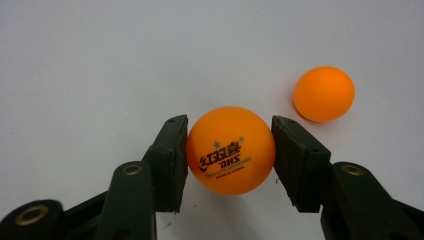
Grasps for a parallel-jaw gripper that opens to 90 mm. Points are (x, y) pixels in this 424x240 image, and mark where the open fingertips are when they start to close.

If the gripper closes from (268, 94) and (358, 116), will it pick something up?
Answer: Yes

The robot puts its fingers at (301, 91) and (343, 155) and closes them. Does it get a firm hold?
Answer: No

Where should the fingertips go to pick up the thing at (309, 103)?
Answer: [[283, 75], [345, 133]]

